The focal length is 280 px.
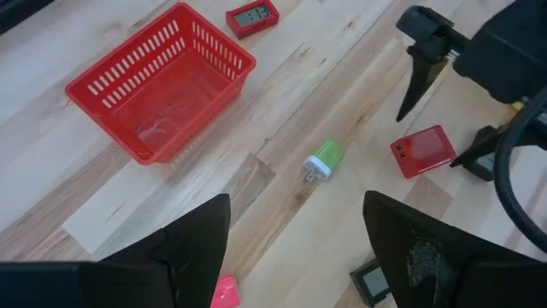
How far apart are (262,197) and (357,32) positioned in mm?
266

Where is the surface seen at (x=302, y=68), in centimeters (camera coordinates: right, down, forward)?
(3.6, -11.4, 35.9)

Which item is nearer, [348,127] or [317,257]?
[317,257]

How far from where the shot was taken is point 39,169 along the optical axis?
0.29 m

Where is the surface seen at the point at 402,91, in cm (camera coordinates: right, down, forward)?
(16.9, -8.6, 36.4)

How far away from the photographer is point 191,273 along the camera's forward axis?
0.07 m

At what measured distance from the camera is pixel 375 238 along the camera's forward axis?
96mm

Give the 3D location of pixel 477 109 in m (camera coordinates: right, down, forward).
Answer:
(0.272, -0.064, 0.368)

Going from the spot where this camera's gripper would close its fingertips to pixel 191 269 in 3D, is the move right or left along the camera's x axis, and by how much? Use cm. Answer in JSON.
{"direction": "left", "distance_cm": 3.1}

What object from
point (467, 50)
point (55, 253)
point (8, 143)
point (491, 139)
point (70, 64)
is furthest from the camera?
point (70, 64)

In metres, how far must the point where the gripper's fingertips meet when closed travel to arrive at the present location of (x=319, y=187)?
0.21

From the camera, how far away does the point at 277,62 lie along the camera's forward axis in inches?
14.11

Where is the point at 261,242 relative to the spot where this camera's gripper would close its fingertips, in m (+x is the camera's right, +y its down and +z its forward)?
(-0.024, 0.072, 0.183)

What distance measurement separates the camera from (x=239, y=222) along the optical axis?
0.973ft

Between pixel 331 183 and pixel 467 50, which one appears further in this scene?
pixel 331 183

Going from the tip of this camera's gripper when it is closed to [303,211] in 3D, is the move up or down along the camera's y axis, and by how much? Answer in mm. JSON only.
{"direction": "down", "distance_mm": 42}

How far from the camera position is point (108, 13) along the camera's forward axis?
1.158 ft

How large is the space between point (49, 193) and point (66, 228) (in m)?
0.04

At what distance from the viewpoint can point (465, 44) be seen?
0.23 m

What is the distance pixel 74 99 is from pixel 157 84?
0.307 ft

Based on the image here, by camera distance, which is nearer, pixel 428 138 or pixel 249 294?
pixel 249 294

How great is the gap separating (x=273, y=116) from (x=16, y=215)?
0.939 ft

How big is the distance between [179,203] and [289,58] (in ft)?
0.74

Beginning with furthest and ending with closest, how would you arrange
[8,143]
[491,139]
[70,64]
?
[70,64] → [8,143] → [491,139]

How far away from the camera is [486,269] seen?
53 mm

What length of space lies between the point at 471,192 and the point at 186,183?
0.34 meters

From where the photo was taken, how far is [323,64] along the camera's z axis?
0.36 m
